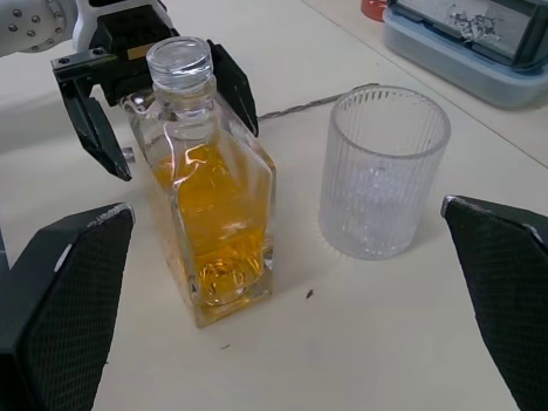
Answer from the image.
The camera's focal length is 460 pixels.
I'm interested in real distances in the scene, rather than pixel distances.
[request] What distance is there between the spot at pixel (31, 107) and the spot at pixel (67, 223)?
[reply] 40.1 cm
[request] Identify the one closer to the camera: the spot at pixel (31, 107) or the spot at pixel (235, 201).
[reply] the spot at pixel (235, 201)
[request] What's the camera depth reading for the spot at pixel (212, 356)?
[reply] 26.9 cm
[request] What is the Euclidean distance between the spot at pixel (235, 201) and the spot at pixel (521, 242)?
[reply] 15.8 cm
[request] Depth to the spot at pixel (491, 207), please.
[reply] 9.2 cm
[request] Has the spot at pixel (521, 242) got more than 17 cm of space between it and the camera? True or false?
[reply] false
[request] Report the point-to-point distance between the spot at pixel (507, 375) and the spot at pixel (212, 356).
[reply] 20.7 cm
